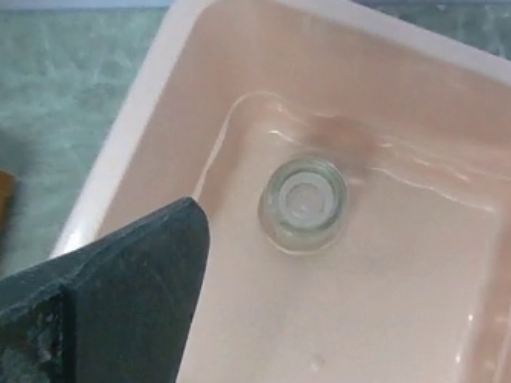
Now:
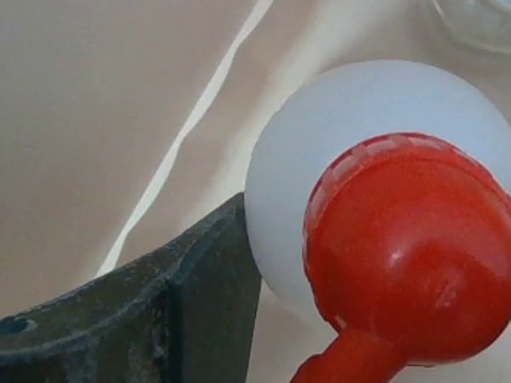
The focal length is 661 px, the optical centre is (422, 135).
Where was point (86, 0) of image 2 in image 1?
hidden
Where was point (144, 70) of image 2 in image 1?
hidden
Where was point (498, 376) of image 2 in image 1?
out of view
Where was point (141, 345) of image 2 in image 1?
on the gripper
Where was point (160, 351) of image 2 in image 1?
on the gripper
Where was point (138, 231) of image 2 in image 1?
out of view
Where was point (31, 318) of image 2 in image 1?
on the gripper
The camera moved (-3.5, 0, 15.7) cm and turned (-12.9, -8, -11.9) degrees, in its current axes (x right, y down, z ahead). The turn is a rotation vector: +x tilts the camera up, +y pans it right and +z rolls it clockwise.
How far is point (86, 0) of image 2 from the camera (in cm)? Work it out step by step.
Match in image 1: hidden, so can't triangulate
Depth by eye ≈ 10.9 cm
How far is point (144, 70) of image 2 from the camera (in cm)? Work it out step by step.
Match in image 1: hidden, so can't triangulate
Depth by eye ≈ 14.3 cm
